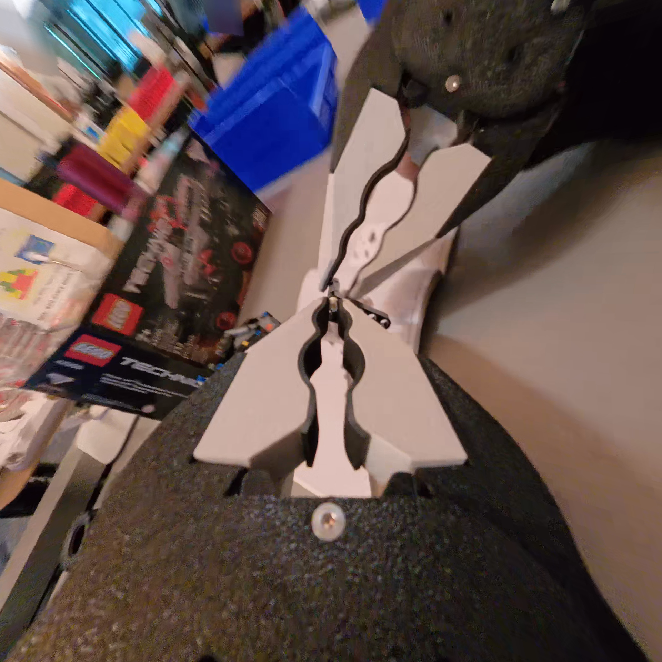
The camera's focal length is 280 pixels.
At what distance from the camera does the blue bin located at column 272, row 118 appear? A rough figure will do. 37 cm
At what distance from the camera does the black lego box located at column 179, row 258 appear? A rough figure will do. 30 cm
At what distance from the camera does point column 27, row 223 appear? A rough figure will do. 32 cm
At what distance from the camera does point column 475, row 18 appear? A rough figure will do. 11 cm
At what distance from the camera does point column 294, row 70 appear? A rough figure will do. 48 cm
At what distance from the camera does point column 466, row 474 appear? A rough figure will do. 6 cm
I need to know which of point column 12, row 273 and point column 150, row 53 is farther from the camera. Point column 150, row 53
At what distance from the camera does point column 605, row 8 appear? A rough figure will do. 14 cm
